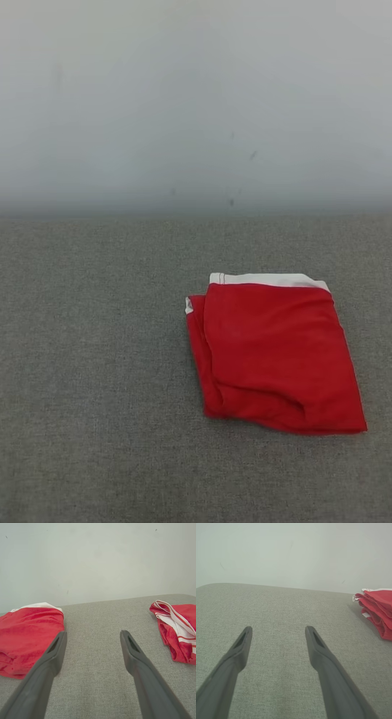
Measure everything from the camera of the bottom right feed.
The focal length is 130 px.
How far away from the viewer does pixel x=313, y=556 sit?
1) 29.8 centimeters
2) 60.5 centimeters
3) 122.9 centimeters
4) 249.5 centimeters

2

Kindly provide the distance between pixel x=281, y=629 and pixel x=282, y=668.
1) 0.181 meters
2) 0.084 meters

2

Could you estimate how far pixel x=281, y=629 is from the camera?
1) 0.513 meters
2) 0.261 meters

2

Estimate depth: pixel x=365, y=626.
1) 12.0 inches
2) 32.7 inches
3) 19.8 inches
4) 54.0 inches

1

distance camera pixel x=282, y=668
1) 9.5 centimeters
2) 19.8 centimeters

2

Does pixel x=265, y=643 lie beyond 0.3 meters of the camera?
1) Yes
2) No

2

